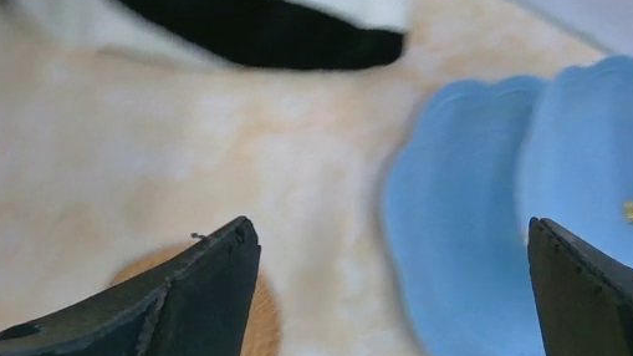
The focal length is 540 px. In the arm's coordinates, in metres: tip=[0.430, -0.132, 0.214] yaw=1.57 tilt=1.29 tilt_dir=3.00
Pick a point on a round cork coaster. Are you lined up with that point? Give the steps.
Round cork coaster: pixel (260, 349)
Going straight down, the gripper lands at: (241, 310)
Error right in the image ≈ 0.013 m
Error up in the image ≈ -0.021 m
Image right, in the arm's axes = (cos(yaw), sin(yaw)) = (cos(1.57), sin(1.57)) = (0.001, 1.000)
Image up, in the arm's axes = (-sin(yaw), cos(yaw)) = (-1.000, 0.001)
Move = error right * image right + error up * image up = 0.013 * (0.001, 1.000) + (-0.021) * (-1.000, 0.001) = (0.021, 0.013) m
Goal = tip + move = (0.430, -0.132) + (0.021, 0.013) = (0.451, -0.119) m
Distance to move = sqrt(0.021^2 + 0.013^2) = 0.025 m
Lined up (within 0.02 m)? 0.025 >= 0.02, so no
